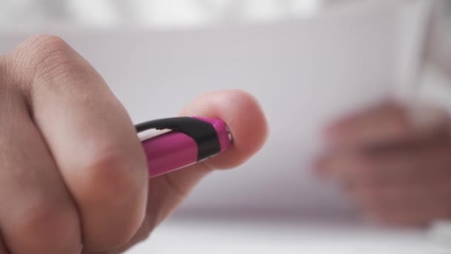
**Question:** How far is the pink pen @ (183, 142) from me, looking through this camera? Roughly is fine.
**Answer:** It's about 202 mm away.

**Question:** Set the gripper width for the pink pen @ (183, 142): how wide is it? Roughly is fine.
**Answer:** It measures about 14 mm.

